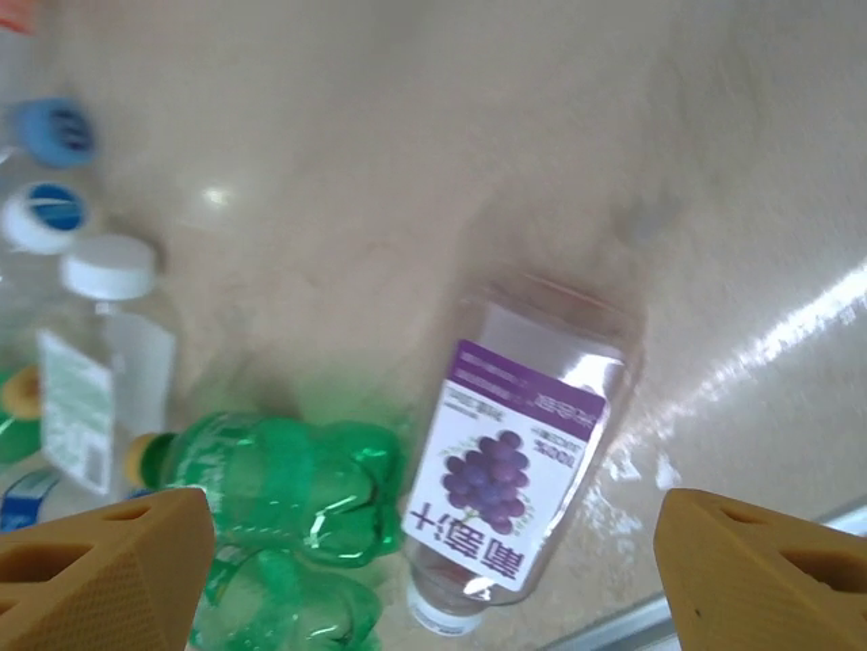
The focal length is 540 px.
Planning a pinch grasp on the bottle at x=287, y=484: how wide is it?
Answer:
About 0.057 m.
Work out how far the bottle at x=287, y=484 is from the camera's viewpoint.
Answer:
About 0.224 m.
